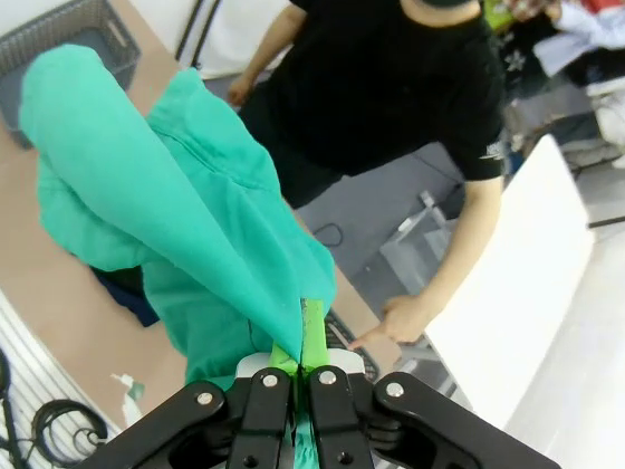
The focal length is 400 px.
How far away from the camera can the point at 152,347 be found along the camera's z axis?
2.403 feet

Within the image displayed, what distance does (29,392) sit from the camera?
2.306 ft

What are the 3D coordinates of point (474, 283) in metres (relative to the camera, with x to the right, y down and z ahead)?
(0.498, 0.147, 1.176)

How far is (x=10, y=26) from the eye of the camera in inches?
29.87

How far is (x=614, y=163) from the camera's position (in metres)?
2.442

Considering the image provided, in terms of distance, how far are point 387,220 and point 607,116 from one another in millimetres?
1780

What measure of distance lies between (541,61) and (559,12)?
39.6 cm

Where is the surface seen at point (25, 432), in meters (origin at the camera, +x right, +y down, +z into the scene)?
(-0.649, 0.442, 0.672)

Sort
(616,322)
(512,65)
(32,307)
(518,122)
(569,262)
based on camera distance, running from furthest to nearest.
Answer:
(518,122), (512,65), (616,322), (569,262), (32,307)

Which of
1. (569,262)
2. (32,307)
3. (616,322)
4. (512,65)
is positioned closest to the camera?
(32,307)

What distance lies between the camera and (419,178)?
7.807 ft

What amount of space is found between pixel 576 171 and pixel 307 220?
2586mm

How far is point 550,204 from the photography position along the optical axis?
4.877 feet

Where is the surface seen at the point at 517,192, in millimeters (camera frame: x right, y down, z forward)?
(756, -158, 1372)

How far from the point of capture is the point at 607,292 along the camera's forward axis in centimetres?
187.2

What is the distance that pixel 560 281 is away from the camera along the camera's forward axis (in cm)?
143.2

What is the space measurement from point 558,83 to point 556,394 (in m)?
1.789

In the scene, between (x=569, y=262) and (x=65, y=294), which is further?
(x=569, y=262)

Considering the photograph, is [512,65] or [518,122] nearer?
[512,65]

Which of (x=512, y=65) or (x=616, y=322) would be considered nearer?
(x=616, y=322)

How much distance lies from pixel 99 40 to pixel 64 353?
2.235ft

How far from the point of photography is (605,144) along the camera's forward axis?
96.74 inches

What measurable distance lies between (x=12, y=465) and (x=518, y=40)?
108.35 inches
